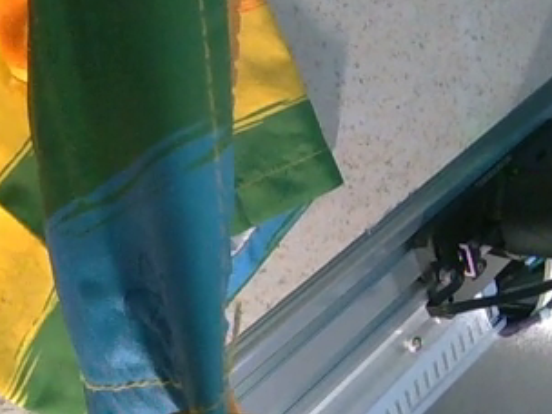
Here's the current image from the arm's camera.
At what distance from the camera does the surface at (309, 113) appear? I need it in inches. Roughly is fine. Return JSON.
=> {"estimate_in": 15}
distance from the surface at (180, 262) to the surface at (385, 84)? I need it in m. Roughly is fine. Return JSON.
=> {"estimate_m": 0.38}
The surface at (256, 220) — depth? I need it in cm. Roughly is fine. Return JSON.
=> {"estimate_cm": 38}
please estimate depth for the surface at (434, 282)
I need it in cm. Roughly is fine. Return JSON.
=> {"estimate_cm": 49}
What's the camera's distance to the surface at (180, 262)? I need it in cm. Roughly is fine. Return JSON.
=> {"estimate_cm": 9}
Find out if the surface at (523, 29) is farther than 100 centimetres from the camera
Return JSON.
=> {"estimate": false}
